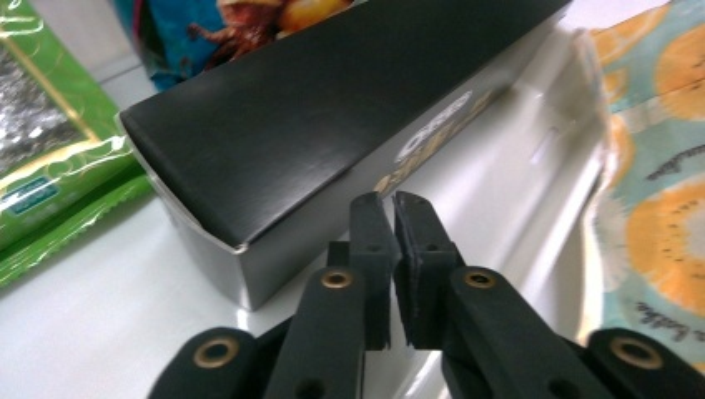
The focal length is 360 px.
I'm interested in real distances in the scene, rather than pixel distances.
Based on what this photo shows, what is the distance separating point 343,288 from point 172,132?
0.186ft

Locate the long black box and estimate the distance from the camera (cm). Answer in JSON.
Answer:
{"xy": [333, 108], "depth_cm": 10.0}

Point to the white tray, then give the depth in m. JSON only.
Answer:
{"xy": [532, 158], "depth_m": 0.181}

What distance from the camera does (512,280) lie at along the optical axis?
5.52 inches

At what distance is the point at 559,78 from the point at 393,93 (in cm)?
14.0

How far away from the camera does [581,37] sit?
0.537 feet

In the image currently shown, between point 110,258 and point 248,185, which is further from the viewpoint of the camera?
point 110,258

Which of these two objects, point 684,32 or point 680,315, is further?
point 684,32

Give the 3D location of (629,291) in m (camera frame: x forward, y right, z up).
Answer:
(0.119, 0.092, -0.031)

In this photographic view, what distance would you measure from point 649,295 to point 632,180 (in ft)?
0.139

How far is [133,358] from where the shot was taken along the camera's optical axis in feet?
0.361

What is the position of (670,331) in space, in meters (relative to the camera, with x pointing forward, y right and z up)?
(0.109, 0.096, -0.040)

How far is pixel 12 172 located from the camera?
0.359ft

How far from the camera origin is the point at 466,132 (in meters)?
0.183

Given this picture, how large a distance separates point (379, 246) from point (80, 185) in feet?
0.343

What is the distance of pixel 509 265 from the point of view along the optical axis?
0.145 meters

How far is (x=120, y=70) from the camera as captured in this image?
0.555ft

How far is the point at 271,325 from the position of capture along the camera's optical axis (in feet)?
0.397

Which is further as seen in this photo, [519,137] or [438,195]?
[519,137]
